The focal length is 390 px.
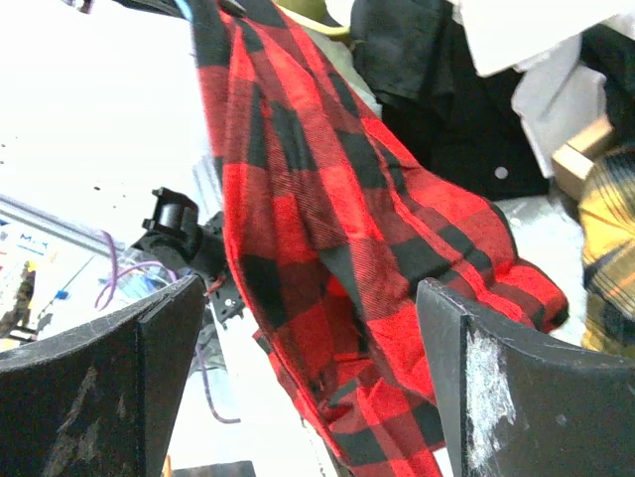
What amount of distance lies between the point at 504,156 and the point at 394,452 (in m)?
0.30

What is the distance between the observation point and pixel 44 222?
725 millimetres

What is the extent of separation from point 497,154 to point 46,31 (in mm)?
648

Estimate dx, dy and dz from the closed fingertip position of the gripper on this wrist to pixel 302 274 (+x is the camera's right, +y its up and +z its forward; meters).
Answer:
(-0.009, -0.003, 0.051)

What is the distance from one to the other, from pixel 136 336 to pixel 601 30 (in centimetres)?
41.1

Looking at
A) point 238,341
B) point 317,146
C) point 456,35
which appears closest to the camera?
point 317,146

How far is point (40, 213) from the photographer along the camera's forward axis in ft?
2.35

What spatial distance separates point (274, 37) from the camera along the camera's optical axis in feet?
0.79

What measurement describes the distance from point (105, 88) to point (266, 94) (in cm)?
60.7

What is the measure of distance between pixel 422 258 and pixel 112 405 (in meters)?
0.16

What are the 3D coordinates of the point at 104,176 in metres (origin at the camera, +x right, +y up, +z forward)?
(-0.258, 0.069, 0.454)

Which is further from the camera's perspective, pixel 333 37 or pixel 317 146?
pixel 333 37

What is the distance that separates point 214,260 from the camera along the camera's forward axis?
1.835 feet

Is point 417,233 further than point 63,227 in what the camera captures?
No

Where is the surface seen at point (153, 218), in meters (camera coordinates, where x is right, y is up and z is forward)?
(-0.213, 0.022, 0.481)

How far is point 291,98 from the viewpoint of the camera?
188 millimetres

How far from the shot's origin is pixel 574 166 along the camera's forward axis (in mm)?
315

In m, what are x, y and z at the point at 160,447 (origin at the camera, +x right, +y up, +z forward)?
(-0.047, -0.060, 0.109)

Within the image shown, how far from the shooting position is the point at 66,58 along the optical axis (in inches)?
23.53

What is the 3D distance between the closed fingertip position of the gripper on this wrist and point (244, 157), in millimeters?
63

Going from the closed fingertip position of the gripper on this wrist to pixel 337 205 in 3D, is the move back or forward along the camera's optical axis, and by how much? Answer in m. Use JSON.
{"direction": "forward", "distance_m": 0.034}

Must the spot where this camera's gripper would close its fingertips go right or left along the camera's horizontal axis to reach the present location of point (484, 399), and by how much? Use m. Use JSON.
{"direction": "right", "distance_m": 0.039}

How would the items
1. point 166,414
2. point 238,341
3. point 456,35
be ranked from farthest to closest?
1. point 238,341
2. point 456,35
3. point 166,414

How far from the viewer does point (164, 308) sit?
0.11 meters

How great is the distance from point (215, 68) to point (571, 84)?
0.34 m

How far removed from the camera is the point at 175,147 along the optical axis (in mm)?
767
